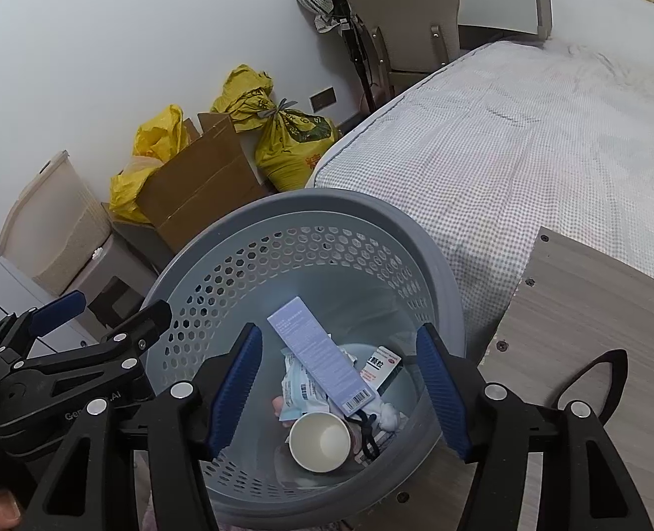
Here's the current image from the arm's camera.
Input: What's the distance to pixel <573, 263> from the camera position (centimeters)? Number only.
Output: 18.3
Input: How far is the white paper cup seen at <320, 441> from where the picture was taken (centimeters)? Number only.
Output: 30.3
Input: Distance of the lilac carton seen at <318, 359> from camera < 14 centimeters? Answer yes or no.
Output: No.
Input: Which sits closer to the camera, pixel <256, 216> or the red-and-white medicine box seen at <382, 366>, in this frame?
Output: pixel <256, 216>
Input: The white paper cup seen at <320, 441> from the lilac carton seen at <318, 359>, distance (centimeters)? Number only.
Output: 9.6
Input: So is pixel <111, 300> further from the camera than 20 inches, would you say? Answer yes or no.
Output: Yes.
